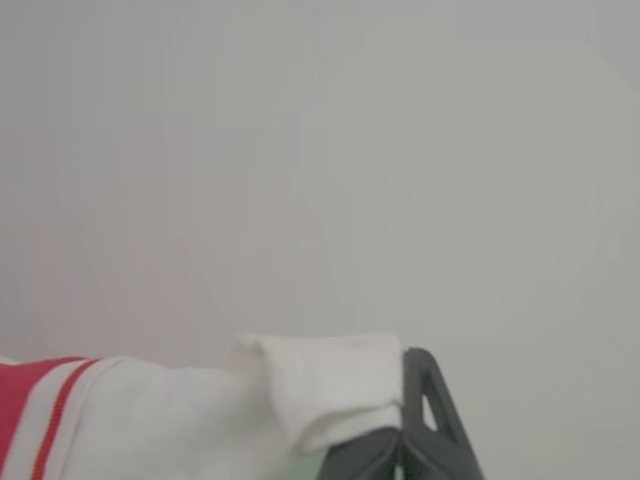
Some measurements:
the point at (x=614, y=208) further from lens than the point at (x=297, y=139) no
What's the depth of the point at (x=501, y=26) in this frame? Use a full sentence. Relative to the camera, the point at (x=501, y=26) sits at a depth of 316 millimeters.
In this picture, how far from the camera is the point at (x=574, y=149)? Use a full sentence. The distance between the lens and the point at (x=574, y=149) is 307 millimeters.
How far does the point at (x=109, y=313) sit from the point at (x=501, y=26)? Use a full sentence. The segment joining the point at (x=501, y=26) and the point at (x=109, y=313) has a length of 296 millimeters.
Now find how far the point at (x=499, y=383) is from the point at (x=609, y=416). Use a full sentence. The straight-line distance between the point at (x=609, y=416) and the point at (x=499, y=383) is 82 millimeters.
How much is the distance from the point at (x=614, y=208) to the point at (x=297, y=139)? Use a full sentence. The real-world distance between the point at (x=614, y=208) and the point at (x=297, y=139) is approximately 237 millimeters.
